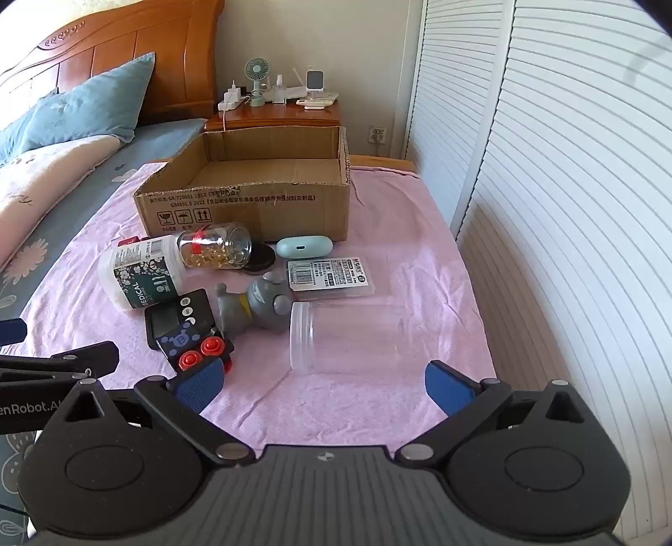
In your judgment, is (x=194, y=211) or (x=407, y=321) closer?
(x=407, y=321)

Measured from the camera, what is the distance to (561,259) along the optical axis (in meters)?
0.36

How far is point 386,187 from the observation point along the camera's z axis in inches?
18.30

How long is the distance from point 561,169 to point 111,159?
1.17m

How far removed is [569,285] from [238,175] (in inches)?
20.87

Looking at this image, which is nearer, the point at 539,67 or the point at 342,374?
the point at 342,374

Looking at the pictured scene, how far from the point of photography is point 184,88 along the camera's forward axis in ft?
3.12

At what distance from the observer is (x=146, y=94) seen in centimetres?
94.1

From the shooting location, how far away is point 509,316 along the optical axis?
1.665 ft

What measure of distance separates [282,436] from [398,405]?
0.09 metres

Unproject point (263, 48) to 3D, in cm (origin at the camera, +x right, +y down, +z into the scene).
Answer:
(-26.3, -100.6, 100.3)

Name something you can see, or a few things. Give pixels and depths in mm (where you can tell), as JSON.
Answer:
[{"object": "flat label pack", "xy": [330, 275], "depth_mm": 311}, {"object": "mint case", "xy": [305, 247], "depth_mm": 304}, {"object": "clear plastic jar", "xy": [336, 340]}]

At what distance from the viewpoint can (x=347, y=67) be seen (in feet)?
3.58

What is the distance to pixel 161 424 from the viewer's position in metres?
0.07

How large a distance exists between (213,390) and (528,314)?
1.672ft

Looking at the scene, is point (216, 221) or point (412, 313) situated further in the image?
point (216, 221)

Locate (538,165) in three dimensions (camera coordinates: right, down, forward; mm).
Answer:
(348, -203, 398)

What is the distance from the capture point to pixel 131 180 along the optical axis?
1.607 ft
